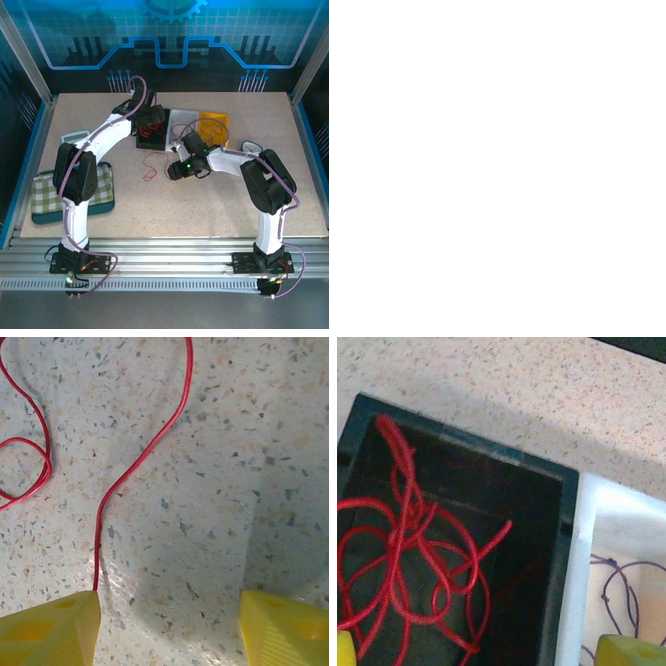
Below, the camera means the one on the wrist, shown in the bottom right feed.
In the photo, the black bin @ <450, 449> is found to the left of the gripper.
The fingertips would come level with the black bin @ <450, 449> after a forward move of 11 cm.
